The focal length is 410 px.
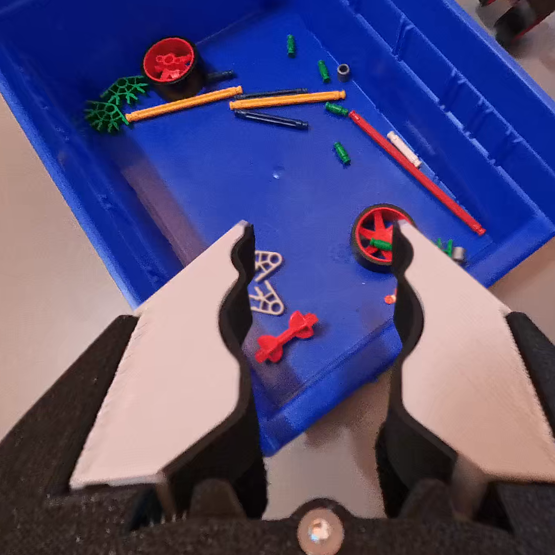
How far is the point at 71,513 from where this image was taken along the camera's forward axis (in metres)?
0.062

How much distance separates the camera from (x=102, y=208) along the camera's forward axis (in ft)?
0.704

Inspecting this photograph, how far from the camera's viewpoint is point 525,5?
269 mm

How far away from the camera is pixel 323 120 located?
0.304 meters

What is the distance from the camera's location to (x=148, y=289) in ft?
0.630

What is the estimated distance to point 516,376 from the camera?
0.072 m

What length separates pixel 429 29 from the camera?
219 millimetres

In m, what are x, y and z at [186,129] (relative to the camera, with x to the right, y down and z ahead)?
(-0.064, -0.110, 0.312)

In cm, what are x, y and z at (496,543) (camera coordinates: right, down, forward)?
(2.7, 3.2, 4.8)

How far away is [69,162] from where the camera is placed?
0.215m

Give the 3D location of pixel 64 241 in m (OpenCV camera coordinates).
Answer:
(-0.141, -0.026, 0.302)

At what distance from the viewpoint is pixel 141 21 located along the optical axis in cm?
29.5
